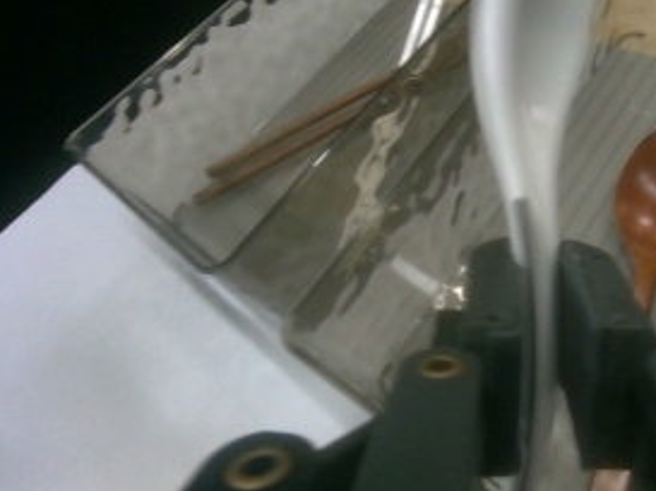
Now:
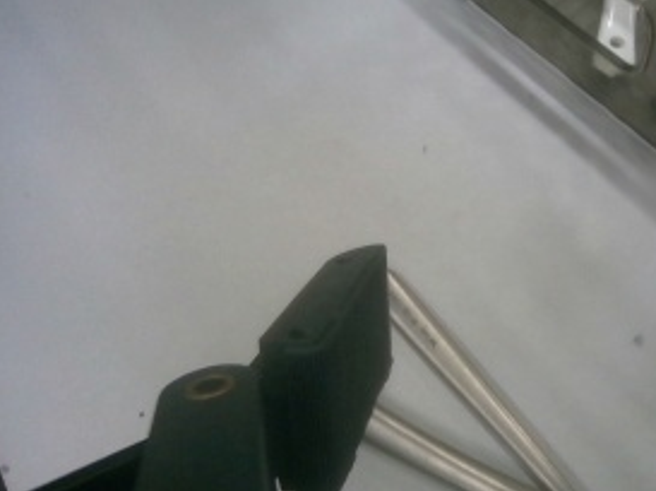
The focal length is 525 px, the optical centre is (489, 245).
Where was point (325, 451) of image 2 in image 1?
on the gripper
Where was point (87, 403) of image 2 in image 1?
out of view
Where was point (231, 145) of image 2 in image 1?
out of view
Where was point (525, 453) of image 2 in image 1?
out of view
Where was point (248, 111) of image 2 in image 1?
out of view
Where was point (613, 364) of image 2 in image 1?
out of view
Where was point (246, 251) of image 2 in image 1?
out of view
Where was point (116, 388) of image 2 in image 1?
out of view
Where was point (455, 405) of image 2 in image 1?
out of view
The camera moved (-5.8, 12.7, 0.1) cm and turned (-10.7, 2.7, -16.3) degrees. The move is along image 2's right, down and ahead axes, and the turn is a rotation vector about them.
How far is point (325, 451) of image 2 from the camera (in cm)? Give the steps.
In image 1: it moves with the camera, so can't triangulate
Estimated depth: about 6.9 cm
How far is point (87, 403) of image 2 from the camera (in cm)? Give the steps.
In image 1: out of view, so can't triangulate
Estimated depth: about 19.4 cm
